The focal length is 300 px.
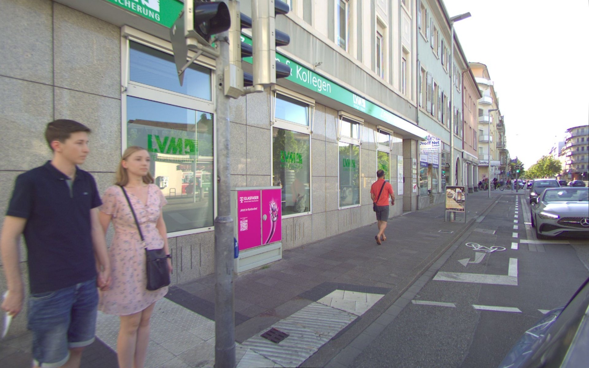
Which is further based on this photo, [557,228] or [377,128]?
[377,128]

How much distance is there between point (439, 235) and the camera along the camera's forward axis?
800 cm

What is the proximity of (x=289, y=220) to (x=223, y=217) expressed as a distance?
5.94ft

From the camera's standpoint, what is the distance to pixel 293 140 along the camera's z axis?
295 inches

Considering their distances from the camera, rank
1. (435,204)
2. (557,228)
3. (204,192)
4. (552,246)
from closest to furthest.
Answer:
(204,192), (552,246), (557,228), (435,204)

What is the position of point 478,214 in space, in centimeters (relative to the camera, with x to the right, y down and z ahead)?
(765, 135, 1243)

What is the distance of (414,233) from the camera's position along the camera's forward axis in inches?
323

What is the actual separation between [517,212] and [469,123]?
1832 centimetres

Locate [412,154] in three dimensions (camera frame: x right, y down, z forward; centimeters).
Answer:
(600, -122, 1504)

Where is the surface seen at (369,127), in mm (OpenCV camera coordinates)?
(2569, -1658, 9928)

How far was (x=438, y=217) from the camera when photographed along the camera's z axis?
11584mm

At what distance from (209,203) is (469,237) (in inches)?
273

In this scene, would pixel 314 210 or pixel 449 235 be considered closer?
pixel 314 210

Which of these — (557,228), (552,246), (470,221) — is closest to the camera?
(552,246)

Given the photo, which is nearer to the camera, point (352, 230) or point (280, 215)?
point (280, 215)

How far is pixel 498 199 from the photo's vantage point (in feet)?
70.8

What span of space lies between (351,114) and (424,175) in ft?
36.7

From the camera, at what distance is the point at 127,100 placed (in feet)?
12.5

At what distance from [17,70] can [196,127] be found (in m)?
2.53

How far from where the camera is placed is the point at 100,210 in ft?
6.42

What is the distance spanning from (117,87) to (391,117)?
8615mm

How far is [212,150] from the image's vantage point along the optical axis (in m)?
5.00

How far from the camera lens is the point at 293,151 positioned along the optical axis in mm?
7510
